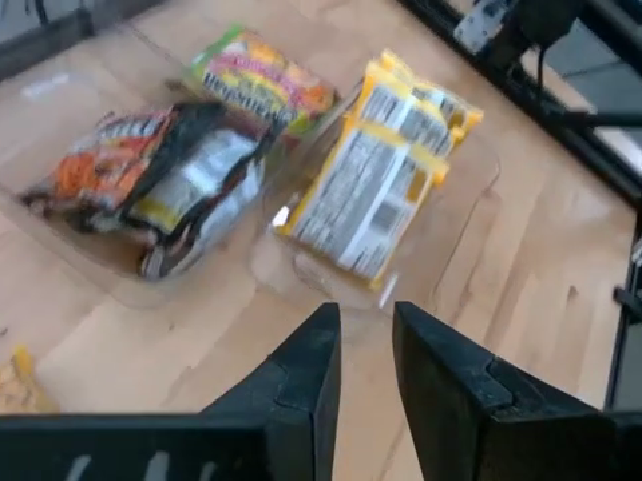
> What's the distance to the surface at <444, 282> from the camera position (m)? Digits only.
0.499
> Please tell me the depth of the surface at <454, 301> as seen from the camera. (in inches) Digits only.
19.4
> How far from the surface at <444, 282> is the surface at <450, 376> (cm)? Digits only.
44.8
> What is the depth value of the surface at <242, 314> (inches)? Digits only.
15.5
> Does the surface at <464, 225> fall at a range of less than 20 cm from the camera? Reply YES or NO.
NO.
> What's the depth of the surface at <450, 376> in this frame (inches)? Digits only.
2.7
